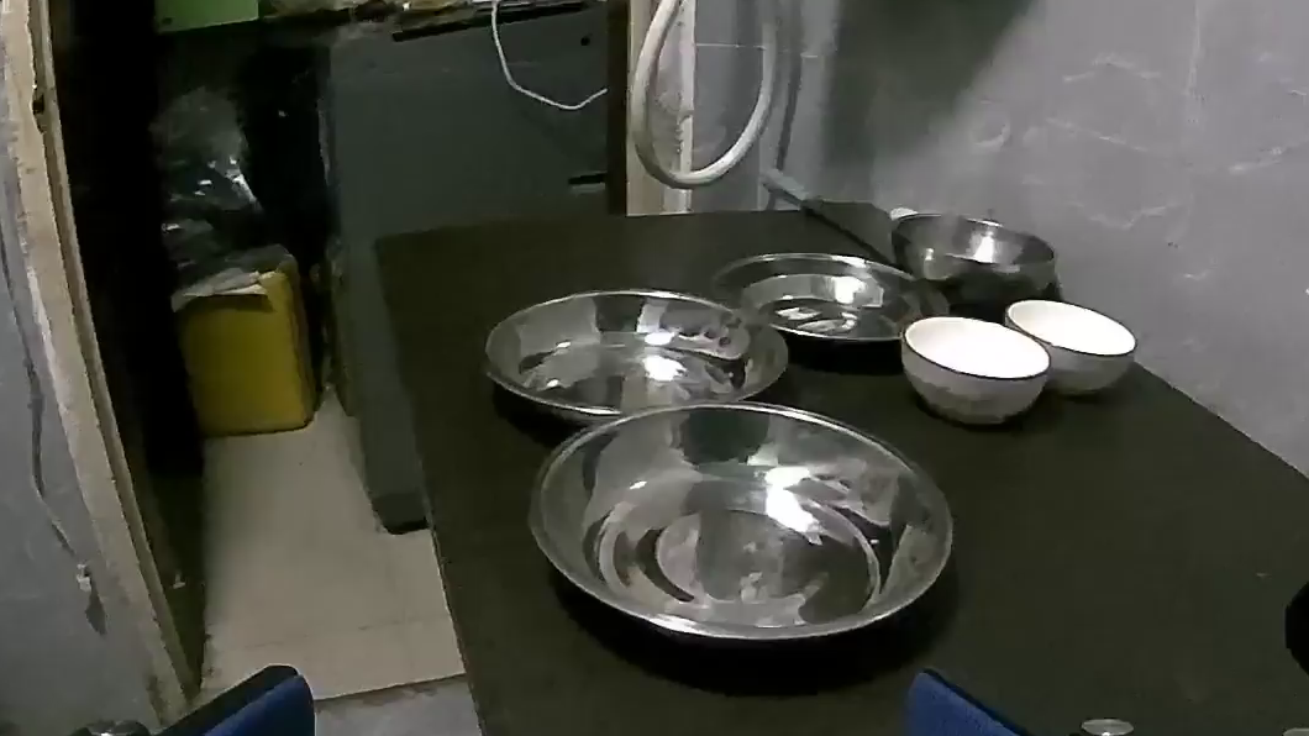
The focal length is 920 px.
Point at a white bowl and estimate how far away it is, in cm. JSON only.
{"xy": [973, 373], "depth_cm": 45.2}
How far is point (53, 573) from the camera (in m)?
1.04
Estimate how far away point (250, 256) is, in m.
1.79
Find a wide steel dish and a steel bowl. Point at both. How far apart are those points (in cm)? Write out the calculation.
Wide steel dish: at (809, 294), depth ~ 62.9 cm
Steel bowl: at (747, 524), depth ~ 38.1 cm
Gap across the image ~ 16.2 cm
Depth gap = 62.9 - 38.1 = 24.8 cm
Straight-line distance = sqrt(gap across the image**2 + depth gap**2) = sqrt(16.2**2 + 24.8**2) = 29.6 cm
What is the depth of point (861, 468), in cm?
39.2
